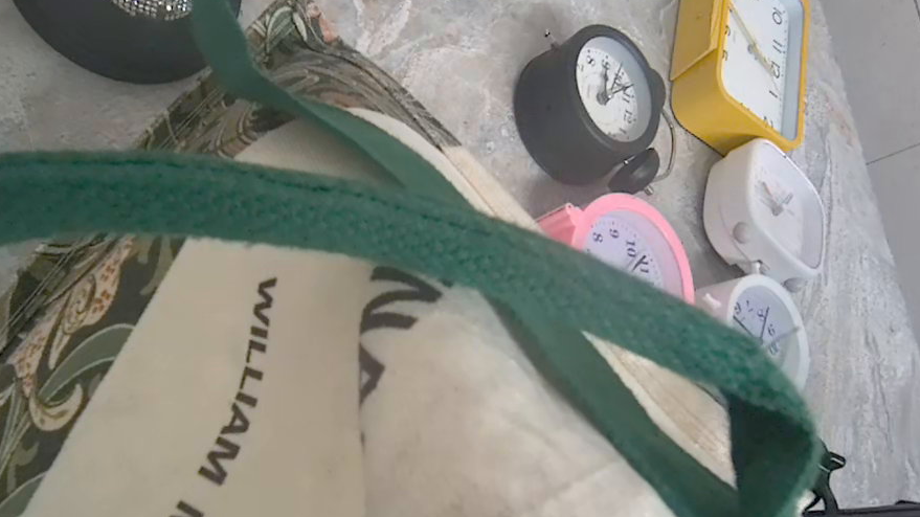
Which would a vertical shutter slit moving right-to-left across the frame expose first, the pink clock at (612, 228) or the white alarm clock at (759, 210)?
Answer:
The white alarm clock.
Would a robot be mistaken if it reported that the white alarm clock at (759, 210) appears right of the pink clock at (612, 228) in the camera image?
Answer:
No.
